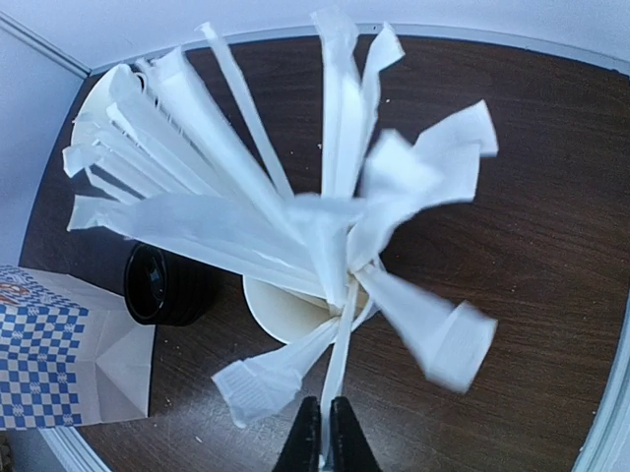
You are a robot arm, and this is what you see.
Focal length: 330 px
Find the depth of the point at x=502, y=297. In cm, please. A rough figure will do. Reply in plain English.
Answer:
In camera coordinates, the point at x=502, y=297 has a depth of 25 centimeters.
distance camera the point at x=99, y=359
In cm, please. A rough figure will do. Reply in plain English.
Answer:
The point at x=99, y=359 sits 32 centimeters from the camera.
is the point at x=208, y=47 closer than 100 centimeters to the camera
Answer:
yes
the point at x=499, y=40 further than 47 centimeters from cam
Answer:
no
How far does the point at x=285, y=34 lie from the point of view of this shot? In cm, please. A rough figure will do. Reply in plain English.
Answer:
The distance between the lens and the point at x=285, y=34 is 41 centimeters.
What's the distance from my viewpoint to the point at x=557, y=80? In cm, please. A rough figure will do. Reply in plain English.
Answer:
From the viewpoint of this photo, the point at x=557, y=80 is 26 centimeters away.
